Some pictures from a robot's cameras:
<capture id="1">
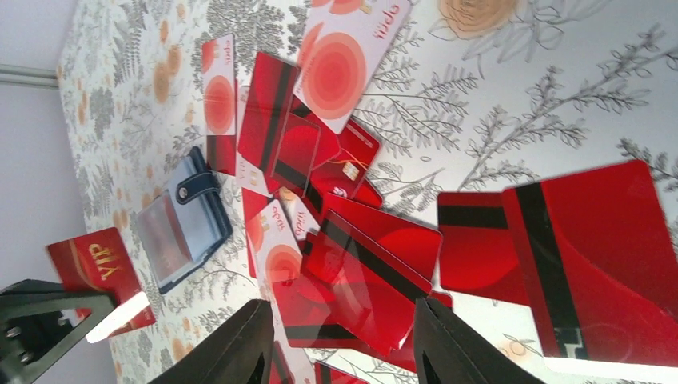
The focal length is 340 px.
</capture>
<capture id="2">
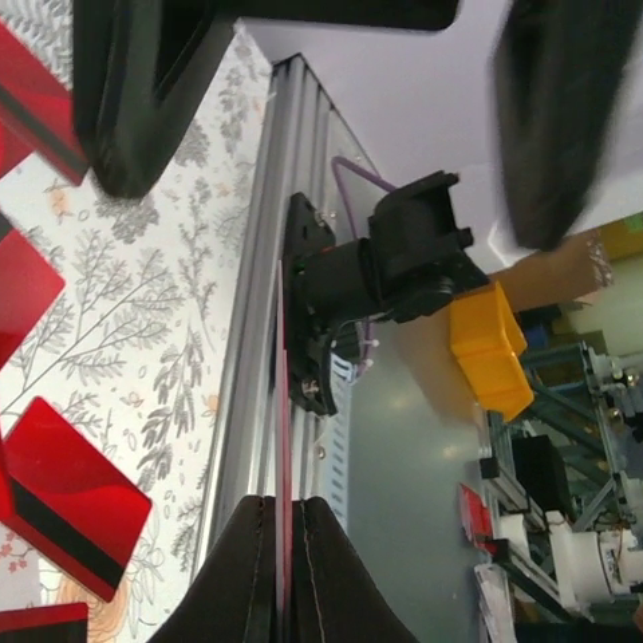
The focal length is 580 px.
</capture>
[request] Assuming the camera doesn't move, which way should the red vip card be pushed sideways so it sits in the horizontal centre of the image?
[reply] right
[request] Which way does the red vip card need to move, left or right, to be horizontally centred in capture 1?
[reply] left
